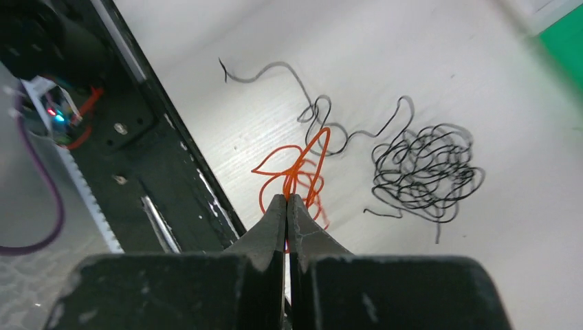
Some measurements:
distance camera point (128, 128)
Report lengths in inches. 12.0
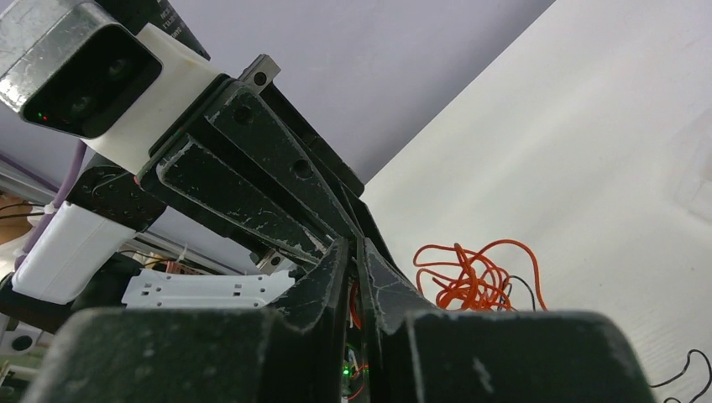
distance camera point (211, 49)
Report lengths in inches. 21.5
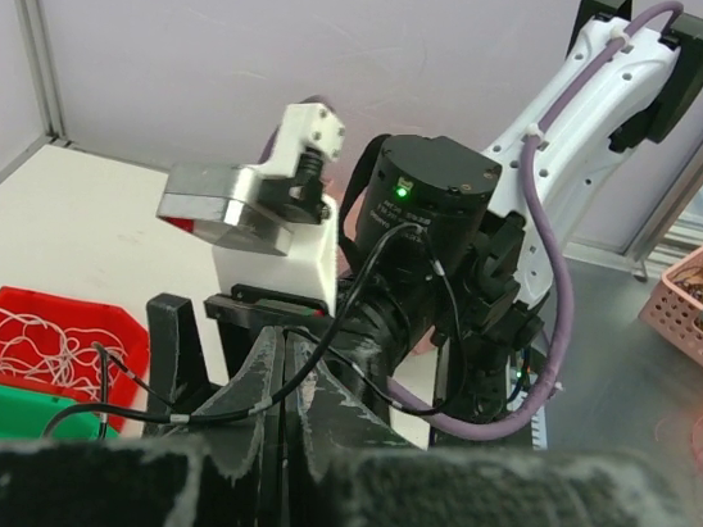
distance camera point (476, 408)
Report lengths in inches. 26.2
